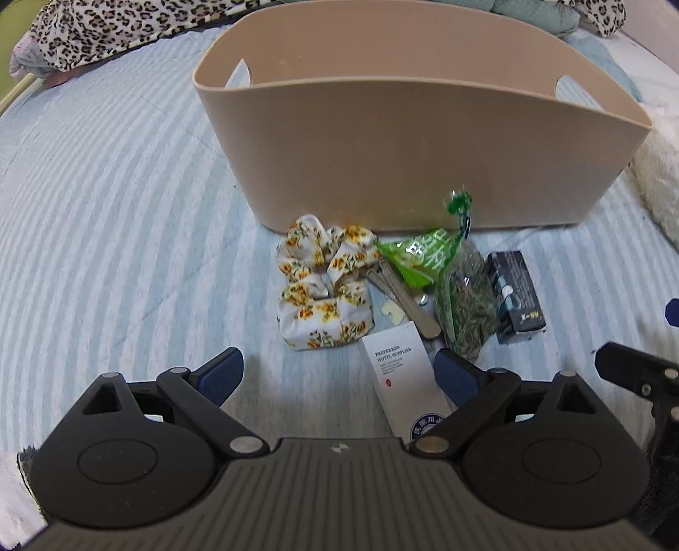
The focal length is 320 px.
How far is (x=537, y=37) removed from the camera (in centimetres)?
20.5

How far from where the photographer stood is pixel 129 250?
0.207 meters

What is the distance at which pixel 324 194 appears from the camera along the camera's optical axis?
0.558 feet

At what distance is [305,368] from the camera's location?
16.8cm

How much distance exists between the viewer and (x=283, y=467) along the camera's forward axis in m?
0.053

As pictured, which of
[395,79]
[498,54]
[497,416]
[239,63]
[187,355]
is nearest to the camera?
[497,416]

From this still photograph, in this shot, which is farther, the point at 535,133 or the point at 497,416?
the point at 535,133

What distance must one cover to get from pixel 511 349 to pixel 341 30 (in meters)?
0.303

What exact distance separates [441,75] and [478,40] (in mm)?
61

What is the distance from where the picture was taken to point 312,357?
171mm

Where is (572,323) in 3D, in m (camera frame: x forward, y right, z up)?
(0.175, 0.160, -0.033)

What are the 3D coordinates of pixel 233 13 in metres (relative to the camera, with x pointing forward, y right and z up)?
(0.431, -0.208, 0.511)

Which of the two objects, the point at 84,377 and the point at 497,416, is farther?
the point at 84,377

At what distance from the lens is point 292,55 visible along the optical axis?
0.250m

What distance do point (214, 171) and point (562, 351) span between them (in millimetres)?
295

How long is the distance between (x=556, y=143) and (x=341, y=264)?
0.138 meters

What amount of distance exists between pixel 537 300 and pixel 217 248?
20.7cm

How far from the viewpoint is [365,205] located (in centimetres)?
17.8

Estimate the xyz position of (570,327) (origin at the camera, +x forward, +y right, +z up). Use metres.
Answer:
(0.173, 0.157, -0.035)

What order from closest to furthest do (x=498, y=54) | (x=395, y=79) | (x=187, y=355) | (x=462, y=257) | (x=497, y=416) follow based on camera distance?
(x=497, y=416) < (x=395, y=79) < (x=462, y=257) < (x=187, y=355) < (x=498, y=54)

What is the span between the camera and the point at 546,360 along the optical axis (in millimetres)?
164

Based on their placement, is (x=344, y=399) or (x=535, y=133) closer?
(x=535, y=133)
